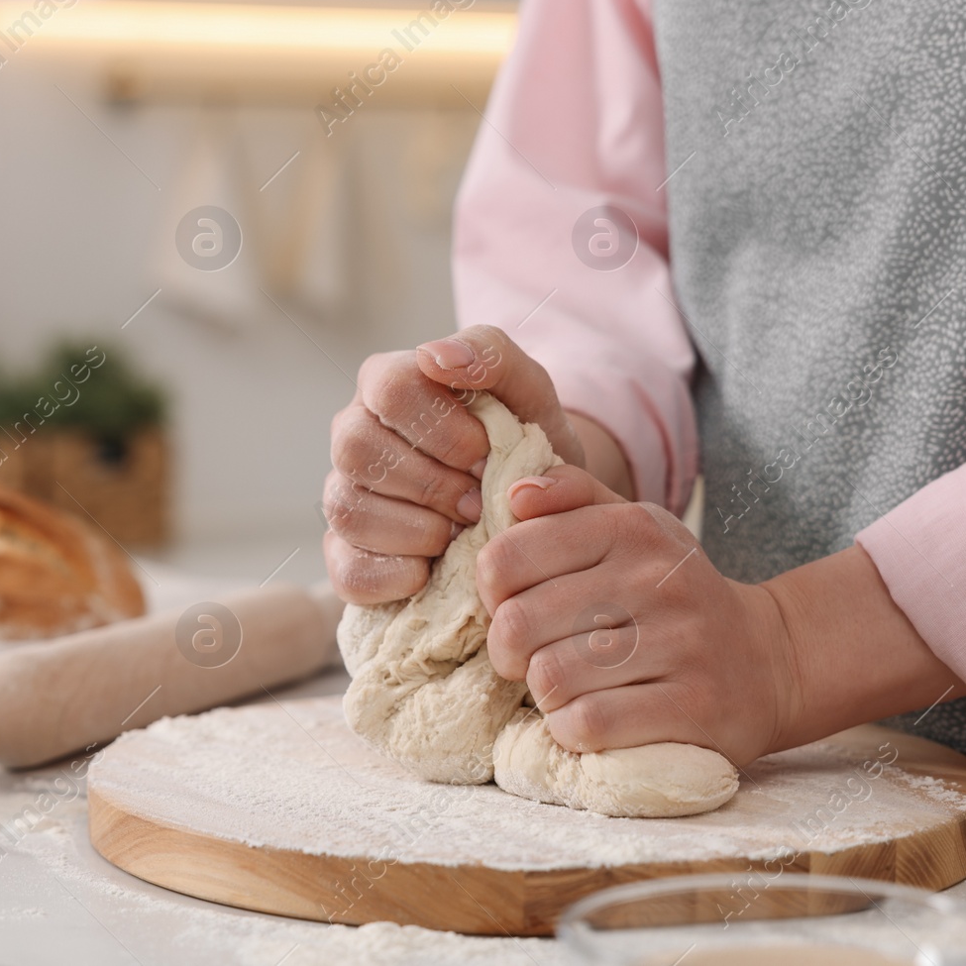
(1) The spot at pixel (917, 425) — depth?
Solution: The spot at pixel (917, 425) sits 0.843 meters from the camera.
(2) The dough at (483, 708) — depth?
Solution: The dough at (483, 708) sits 0.798 meters from the camera.
(3) The spot at pixel (522, 192) — depth?
Solution: The spot at pixel (522, 192) sits 1.003 meters from the camera.
(4) The wooden cutting board edge — depth?
Solution: The wooden cutting board edge sits 0.690 meters from the camera.
(5) The rolling pin — depth?
Solution: The rolling pin sits 0.892 meters from the camera.
(6) The spot at pixel (963, 61) — depth?
Solution: The spot at pixel (963, 61) sits 0.834 meters from the camera.
